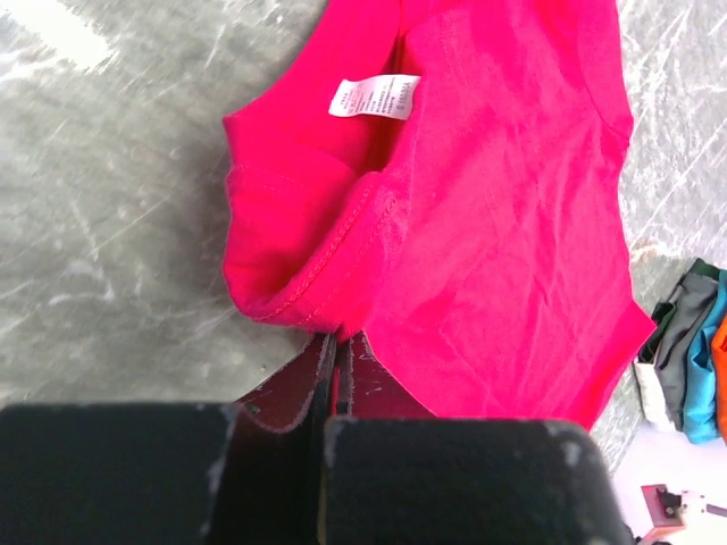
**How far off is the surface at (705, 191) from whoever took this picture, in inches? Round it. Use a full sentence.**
The estimated depth of the surface at (705, 191) from the camera is 24 inches.

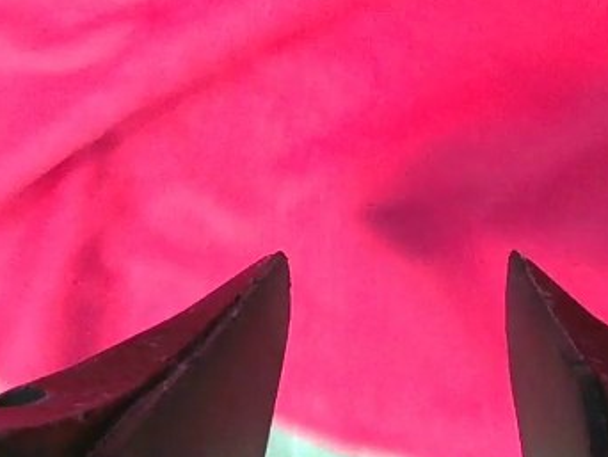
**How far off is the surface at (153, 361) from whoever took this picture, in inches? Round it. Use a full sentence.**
The estimated depth of the surface at (153, 361) from the camera is 4 inches.

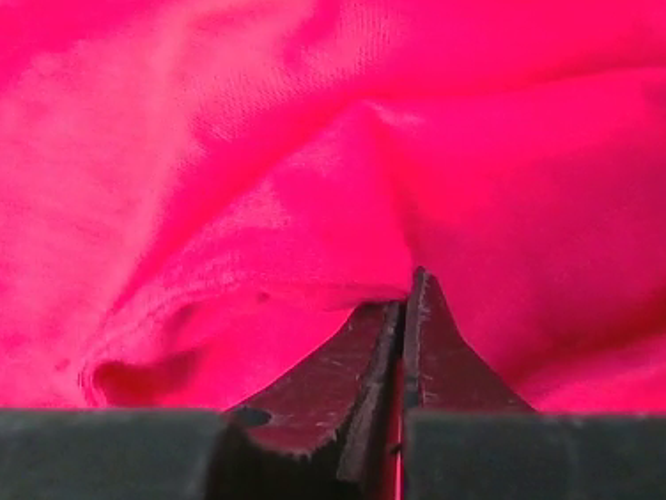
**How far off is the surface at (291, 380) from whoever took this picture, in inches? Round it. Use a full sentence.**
The estimated depth of the surface at (291, 380) from the camera is 4 inches.

